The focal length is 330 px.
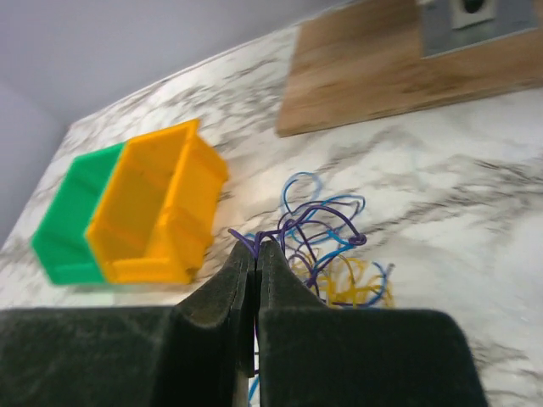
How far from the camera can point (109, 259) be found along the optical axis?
38.0cm

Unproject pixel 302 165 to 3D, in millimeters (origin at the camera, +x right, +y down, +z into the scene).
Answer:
(33, -45, 378)

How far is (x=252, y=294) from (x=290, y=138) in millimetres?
337

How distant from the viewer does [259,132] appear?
44.6 cm

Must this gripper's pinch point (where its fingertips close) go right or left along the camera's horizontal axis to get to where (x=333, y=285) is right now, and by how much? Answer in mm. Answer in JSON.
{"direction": "right", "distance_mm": 58}

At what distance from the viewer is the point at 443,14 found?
371 millimetres

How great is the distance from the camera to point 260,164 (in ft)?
1.350

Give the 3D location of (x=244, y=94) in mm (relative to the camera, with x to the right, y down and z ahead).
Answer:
(-45, -171, 512)

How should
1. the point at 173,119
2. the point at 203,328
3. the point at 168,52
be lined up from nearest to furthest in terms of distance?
the point at 203,328 → the point at 173,119 → the point at 168,52

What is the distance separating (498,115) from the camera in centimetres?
29.6

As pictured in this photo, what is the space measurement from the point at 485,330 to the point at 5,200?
0.888 m

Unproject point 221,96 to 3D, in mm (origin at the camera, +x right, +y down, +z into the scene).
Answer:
(-86, -178, 543)

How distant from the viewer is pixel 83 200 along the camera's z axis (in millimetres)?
484

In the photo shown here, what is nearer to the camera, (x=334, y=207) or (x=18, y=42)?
(x=334, y=207)

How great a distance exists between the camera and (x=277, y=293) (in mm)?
86

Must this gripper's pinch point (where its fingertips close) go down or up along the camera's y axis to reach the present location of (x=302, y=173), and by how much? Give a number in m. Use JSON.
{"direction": "up", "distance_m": 0.055}

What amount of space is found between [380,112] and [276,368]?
14.15 inches

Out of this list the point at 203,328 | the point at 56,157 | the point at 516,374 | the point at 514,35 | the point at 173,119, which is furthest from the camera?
the point at 56,157

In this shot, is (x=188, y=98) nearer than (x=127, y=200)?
No

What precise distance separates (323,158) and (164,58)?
1.543 feet

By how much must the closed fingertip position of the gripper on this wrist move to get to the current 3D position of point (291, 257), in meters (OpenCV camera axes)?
(0.023, 0.031, 0.175)

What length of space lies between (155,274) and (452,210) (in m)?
0.292

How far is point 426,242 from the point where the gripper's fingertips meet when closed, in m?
0.178

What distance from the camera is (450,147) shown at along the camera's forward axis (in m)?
0.302

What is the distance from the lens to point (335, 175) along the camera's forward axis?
349mm

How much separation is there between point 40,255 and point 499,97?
551 millimetres

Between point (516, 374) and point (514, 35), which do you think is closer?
point (516, 374)
